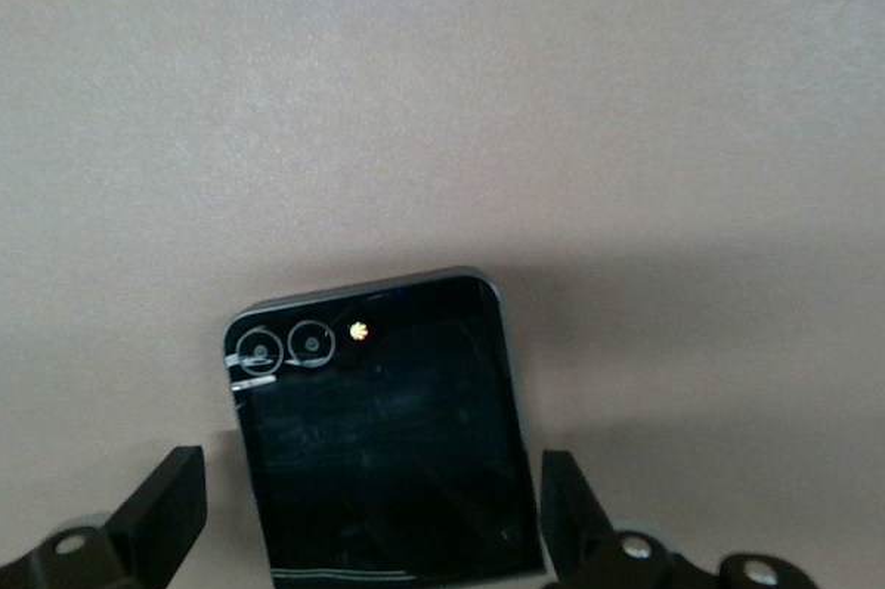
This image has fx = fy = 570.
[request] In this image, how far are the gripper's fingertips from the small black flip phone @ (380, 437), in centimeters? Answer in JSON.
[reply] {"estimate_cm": 2.9}
